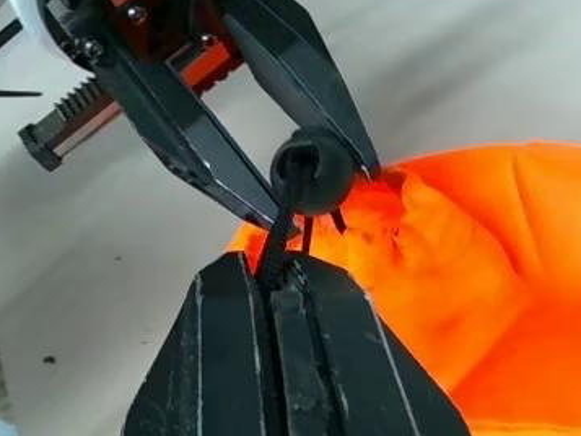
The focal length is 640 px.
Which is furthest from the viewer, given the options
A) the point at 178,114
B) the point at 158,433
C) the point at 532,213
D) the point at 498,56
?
the point at 498,56

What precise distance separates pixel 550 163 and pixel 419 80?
11.9cm

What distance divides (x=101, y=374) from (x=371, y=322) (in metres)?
0.255

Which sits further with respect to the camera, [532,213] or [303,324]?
[532,213]

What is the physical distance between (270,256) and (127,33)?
0.090 m

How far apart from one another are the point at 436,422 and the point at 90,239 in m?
0.313

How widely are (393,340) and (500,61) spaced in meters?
0.284

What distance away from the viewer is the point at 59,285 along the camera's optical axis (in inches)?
13.36

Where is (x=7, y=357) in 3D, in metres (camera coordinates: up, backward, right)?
(-0.075, -0.325, -0.151)

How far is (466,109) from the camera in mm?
315

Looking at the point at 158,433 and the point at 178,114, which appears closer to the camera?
the point at 158,433

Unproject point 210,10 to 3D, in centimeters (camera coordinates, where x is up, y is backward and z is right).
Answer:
(5.4, -16.5, -2.1)

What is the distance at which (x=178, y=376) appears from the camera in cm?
6.7

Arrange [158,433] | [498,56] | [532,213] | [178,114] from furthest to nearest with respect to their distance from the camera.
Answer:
1. [498,56]
2. [532,213]
3. [178,114]
4. [158,433]

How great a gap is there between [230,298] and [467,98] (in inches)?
10.51

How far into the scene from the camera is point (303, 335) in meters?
0.074

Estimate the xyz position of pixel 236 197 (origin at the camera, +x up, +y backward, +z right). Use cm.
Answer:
(0.4, -13.3, -1.1)

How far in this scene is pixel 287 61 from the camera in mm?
153

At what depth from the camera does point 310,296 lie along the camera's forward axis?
0.080 m

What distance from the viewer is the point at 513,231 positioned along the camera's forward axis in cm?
21.8

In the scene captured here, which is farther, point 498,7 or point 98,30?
point 498,7

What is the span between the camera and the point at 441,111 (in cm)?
31.9

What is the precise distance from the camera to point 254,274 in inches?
3.55
